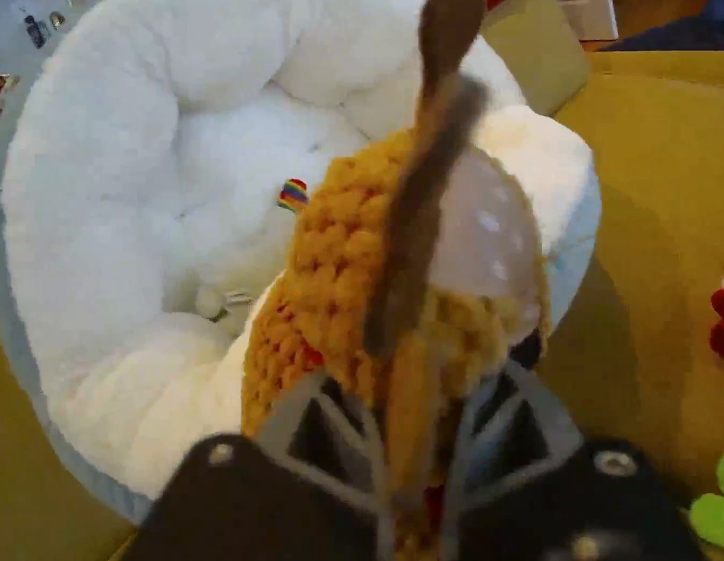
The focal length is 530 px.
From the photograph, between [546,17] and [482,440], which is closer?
[482,440]

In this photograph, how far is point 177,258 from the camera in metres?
0.477

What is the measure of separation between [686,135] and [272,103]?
0.491 metres

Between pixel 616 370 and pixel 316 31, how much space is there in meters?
0.394

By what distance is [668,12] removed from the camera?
2.354 metres

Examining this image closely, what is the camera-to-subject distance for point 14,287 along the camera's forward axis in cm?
30.4

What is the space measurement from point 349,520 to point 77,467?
11.04 inches

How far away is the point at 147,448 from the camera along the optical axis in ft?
0.915

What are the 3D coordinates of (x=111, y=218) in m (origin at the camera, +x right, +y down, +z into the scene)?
(-0.165, -0.038, 0.345)

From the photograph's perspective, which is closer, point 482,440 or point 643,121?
point 482,440

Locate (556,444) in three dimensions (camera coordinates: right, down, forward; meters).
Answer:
(0.031, 0.027, 0.084)

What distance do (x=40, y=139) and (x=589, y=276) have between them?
18.15 inches

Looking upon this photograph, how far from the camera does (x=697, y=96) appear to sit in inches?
24.84

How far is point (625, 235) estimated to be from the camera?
0.497 meters

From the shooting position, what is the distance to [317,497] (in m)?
0.079

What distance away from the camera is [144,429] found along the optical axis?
28.5 cm

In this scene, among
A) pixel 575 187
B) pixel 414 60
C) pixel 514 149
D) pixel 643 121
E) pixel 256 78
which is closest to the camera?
pixel 575 187

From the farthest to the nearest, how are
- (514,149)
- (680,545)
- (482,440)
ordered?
(514,149), (482,440), (680,545)

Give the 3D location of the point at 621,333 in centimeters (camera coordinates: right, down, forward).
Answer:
(22.3, 5.0, 43.4)

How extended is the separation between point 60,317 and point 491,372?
0.290m

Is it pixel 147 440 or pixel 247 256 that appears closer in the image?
pixel 147 440

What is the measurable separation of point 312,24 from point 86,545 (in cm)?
55.7

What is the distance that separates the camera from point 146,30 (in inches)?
13.78
